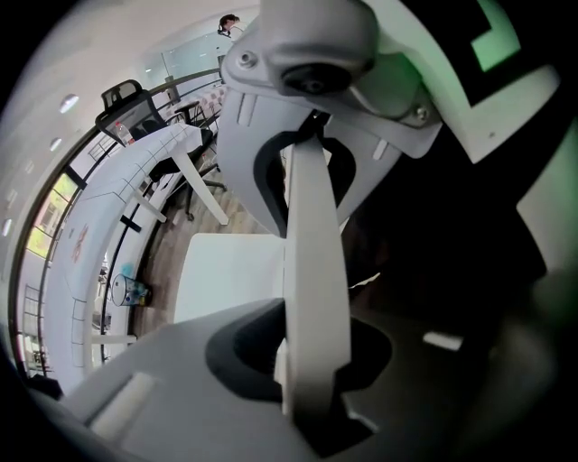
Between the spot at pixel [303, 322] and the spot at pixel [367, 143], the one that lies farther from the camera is the spot at pixel [367, 143].
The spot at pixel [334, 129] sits 69 millimeters from the camera.
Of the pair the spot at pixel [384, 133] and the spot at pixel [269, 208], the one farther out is the spot at pixel [269, 208].
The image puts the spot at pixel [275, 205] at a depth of 109 millimeters.
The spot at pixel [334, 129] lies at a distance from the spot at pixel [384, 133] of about 32 millimeters.
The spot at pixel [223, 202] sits 1090 millimeters from the camera.
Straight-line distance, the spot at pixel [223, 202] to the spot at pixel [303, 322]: 1235 millimeters.
